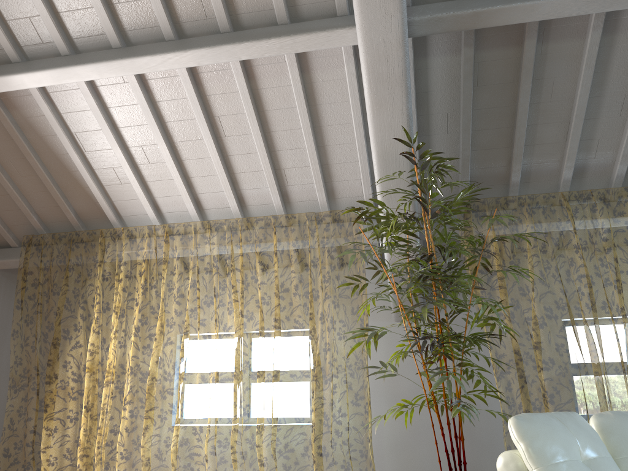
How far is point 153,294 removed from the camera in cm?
1417

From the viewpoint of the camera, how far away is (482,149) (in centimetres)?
460

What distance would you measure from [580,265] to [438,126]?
6549 mm

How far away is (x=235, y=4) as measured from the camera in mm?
3849

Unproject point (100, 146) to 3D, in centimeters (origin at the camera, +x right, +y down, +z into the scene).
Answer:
(-191, -80, 486)

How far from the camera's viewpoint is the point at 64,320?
1468cm

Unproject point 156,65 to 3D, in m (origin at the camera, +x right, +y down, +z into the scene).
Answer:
(-1.15, -1.23, 3.95)

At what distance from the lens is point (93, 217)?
553 centimetres

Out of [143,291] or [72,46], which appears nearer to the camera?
[72,46]

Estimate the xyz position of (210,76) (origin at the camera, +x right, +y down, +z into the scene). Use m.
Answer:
(-0.81, -1.25, 4.28)

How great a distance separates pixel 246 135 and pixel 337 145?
2.59 ft

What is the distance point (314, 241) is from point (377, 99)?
8625mm

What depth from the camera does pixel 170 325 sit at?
540 inches

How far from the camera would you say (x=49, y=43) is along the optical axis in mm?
4166

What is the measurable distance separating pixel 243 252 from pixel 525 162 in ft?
31.7

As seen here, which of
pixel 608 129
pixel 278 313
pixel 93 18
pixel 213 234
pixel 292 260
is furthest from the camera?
pixel 278 313

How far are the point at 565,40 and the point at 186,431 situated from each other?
461 inches

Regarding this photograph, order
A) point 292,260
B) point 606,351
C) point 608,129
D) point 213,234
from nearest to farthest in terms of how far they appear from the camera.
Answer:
point 608,129
point 606,351
point 292,260
point 213,234

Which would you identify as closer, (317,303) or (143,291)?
(317,303)

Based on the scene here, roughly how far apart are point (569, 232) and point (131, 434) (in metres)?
10.7

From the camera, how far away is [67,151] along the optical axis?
4.93 m

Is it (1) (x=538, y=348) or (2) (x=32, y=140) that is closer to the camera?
(2) (x=32, y=140)

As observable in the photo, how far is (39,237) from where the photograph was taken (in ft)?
47.7
